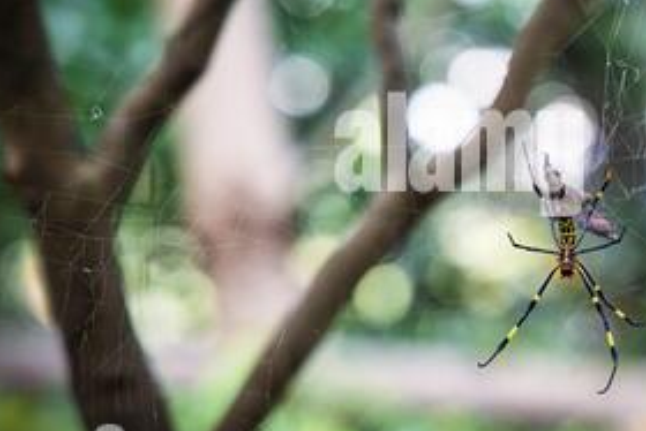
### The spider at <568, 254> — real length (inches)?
3.3 inches end to end.

